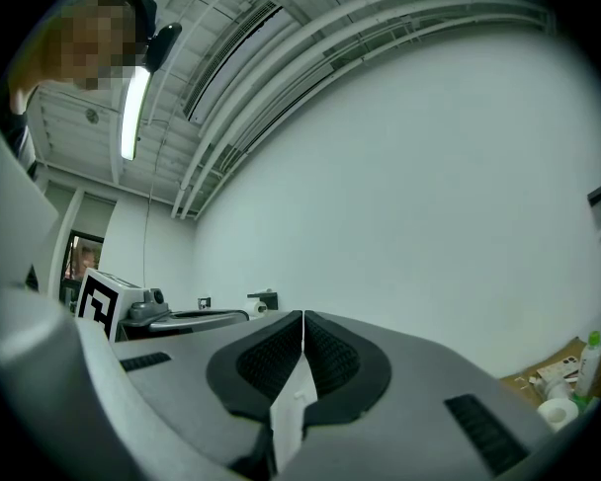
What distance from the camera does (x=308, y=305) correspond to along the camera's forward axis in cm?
65.5

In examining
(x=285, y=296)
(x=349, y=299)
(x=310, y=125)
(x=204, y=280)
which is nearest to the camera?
(x=349, y=299)

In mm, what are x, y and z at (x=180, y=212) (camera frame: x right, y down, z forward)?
(-2167, -484, 2237)

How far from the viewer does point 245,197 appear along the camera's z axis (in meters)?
1.300

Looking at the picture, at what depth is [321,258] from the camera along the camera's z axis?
663 millimetres

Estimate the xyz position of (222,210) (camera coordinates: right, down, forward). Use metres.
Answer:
(-0.920, -0.347, 1.630)

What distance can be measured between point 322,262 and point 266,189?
74.9cm

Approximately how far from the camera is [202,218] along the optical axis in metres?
2.286

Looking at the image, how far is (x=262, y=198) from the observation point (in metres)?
1.096

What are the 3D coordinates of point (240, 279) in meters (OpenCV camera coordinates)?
(-0.456, 0.295, 1.077)

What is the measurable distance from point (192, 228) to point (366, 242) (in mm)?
2992

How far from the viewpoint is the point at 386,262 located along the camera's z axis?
483 mm

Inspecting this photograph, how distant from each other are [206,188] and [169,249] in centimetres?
121.8

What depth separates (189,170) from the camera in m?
1.456

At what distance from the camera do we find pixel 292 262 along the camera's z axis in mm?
771

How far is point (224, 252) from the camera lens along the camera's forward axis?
4.453 feet

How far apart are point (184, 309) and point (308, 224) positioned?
254.0 centimetres

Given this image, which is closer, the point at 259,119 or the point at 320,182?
the point at 320,182

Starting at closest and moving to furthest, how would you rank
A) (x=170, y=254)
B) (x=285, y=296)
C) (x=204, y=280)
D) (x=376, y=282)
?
(x=376, y=282) → (x=285, y=296) → (x=204, y=280) → (x=170, y=254)

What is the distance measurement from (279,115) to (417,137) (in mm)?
1239

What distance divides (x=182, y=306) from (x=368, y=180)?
9.481 ft

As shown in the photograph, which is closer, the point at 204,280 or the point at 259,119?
the point at 259,119
